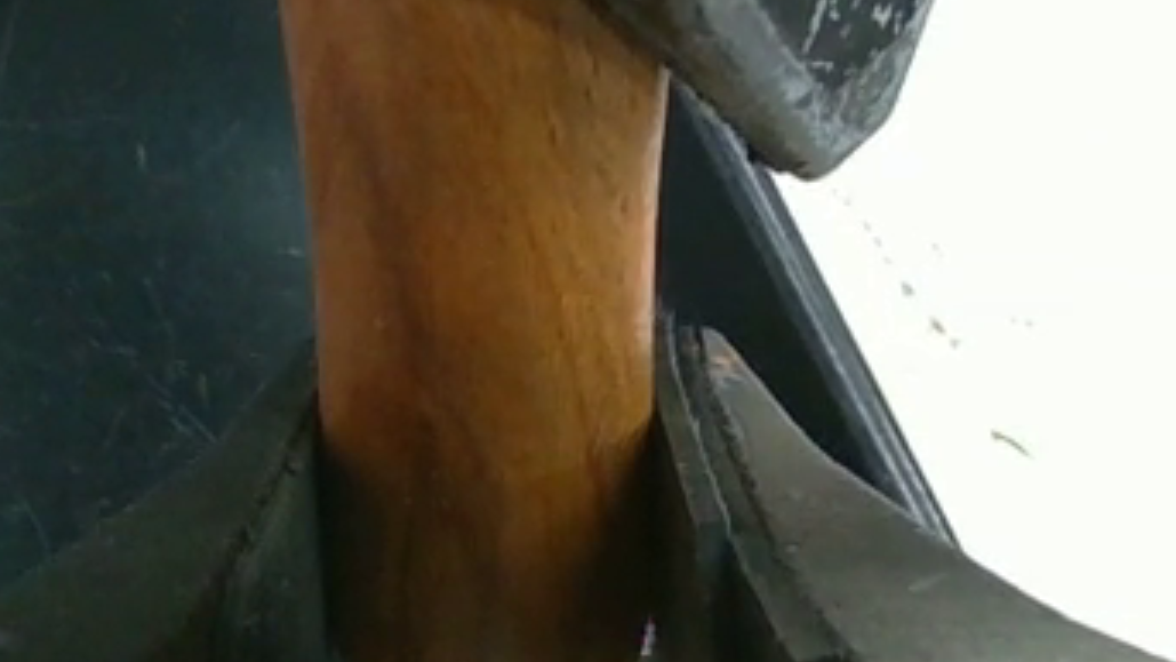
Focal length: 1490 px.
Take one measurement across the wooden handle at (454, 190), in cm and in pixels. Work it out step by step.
Real size: about 2.5 cm
Endpoints: (310, 205), (658, 170)
Size in pixels = sqrt((658 - 310)^2 + (205 - 170)^2) = 350 px
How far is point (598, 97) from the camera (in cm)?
9.9
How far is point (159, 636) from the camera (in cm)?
7.2
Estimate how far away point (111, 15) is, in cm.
21.1
